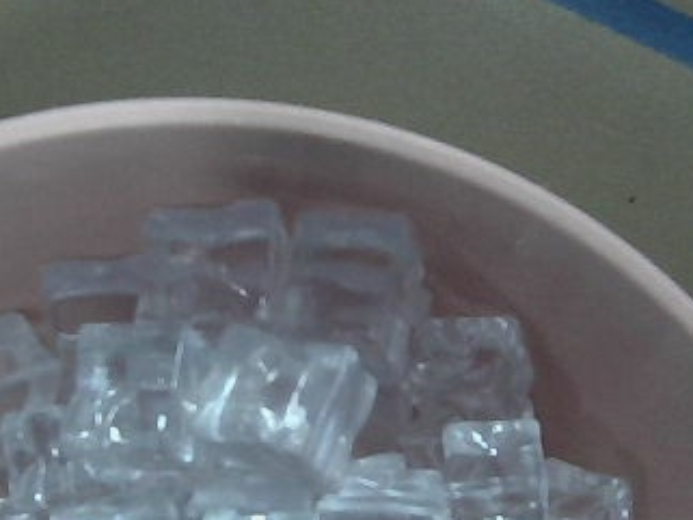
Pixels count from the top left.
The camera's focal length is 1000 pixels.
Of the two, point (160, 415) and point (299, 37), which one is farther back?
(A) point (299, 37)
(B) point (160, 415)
A
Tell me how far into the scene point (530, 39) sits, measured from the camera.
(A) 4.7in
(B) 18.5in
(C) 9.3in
C
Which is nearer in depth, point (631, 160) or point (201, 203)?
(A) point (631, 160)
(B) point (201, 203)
B
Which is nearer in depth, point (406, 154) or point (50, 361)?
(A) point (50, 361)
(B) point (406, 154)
B
